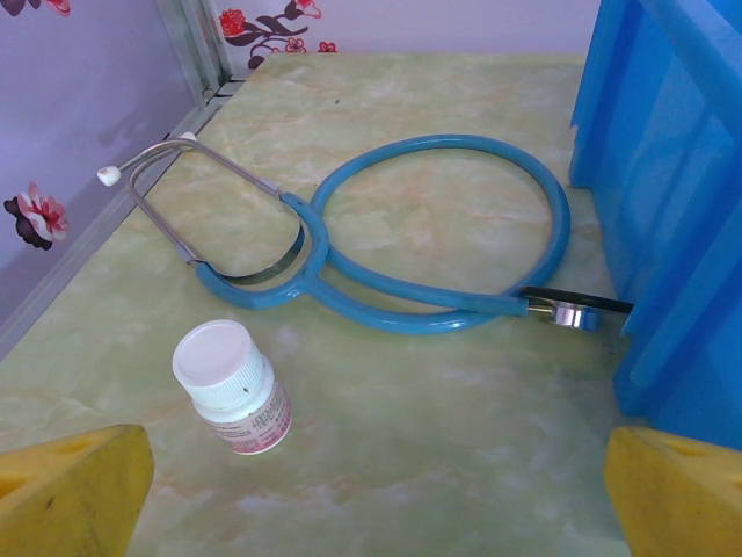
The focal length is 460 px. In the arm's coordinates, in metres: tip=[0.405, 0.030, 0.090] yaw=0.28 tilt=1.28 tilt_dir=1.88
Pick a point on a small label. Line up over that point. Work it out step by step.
Small label: pixel (251, 435)
Where the gripper would land: (393, 529)
Error right in the image ≈ -0.049 m
Error up in the image ≈ 0.025 m
Image right, in the arm's axes = (cos(yaw), sin(yaw)) = (cos(0.28), sin(0.28)) = (0.961, 0.276)
Image up, in the arm's axes = (-sin(yaw), cos(yaw)) = (-0.276, 0.961)
Move = error right · image right + error up · image up = -0.049 · (0.961, 0.276) + 0.025 · (-0.276, 0.961) = (-0.054, 0.011) m
New position = tip + move = (0.405, 0.030) + (-0.054, 0.011) = (0.351, 0.041) m
Distance to move = √((-0.054)² + 0.011²) = 0.055 m
Lined up before moving (within 0.02 m)? 0.055 ≥ 0.02, so no
